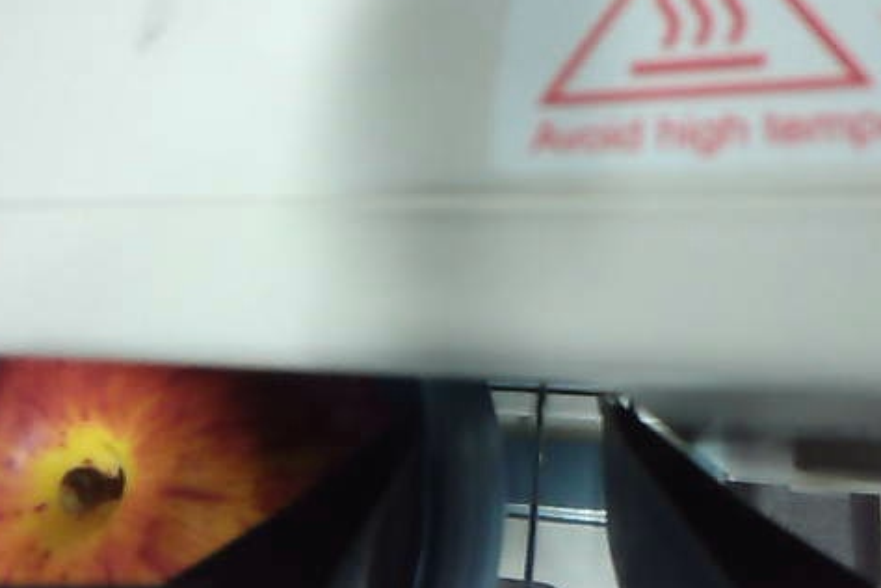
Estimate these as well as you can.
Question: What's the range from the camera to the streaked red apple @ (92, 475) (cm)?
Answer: 13.1 centimetres

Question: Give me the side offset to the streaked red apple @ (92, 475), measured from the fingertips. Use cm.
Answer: left: 6.8 centimetres

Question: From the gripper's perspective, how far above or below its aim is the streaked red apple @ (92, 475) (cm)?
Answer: down: 0.6 centimetres

